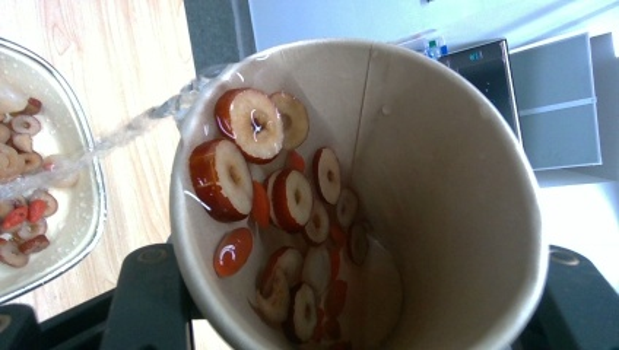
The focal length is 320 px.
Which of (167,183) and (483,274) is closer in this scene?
(483,274)

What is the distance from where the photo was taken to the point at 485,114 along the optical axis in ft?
0.25

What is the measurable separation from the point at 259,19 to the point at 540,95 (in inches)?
57.02

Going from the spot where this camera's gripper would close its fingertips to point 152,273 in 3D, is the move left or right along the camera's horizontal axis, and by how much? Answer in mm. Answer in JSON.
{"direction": "left", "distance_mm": 41}

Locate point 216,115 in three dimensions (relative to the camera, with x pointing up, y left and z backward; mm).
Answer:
(14, 22, -76)

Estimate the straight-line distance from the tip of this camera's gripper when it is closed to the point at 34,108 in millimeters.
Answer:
205

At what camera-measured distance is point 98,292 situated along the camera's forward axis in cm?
32.1

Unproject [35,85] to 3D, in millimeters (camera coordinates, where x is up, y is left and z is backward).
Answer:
(55, 169, -195)

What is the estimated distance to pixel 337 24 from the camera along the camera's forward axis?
1409 mm

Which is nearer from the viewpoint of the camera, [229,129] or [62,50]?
[229,129]

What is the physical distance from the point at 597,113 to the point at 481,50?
67.3 centimetres

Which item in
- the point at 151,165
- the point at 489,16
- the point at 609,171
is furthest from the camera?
the point at 609,171

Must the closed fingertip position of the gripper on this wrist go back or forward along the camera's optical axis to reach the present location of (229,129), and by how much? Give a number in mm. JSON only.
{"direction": "back", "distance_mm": 36}

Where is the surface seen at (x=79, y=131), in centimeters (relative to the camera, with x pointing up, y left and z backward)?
(2.8, 15.2, -20.9)

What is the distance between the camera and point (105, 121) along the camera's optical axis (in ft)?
1.16

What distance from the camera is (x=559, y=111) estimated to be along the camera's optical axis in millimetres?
1535

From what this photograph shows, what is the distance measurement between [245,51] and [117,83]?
137.7 cm

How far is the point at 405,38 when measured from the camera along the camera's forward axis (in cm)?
129.7

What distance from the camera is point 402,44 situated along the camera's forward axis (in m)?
1.32

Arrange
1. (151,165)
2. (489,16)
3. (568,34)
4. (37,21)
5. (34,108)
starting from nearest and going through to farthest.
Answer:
(34,108) < (37,21) < (151,165) < (489,16) < (568,34)

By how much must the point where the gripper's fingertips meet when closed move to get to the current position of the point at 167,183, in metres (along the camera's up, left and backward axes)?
(-0.004, 0.194, -0.302)

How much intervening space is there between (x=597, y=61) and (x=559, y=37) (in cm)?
22.3

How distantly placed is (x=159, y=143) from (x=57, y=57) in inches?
5.36

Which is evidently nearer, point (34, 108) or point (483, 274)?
point (483, 274)

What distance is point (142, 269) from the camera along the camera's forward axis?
0.07 metres

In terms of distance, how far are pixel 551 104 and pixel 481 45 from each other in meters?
0.48

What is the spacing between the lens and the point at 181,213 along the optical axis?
0.06 metres
